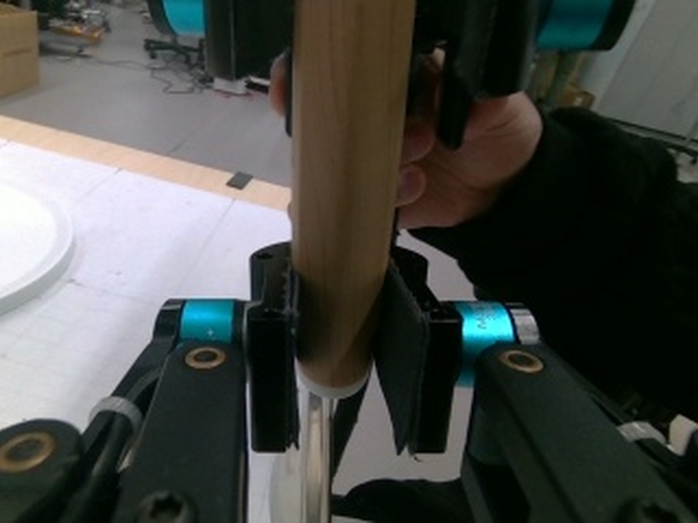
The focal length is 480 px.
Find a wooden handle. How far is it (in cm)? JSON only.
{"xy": [354, 33], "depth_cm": 7.3}
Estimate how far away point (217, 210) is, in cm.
47.6
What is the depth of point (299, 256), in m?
0.091
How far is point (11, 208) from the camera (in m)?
0.385
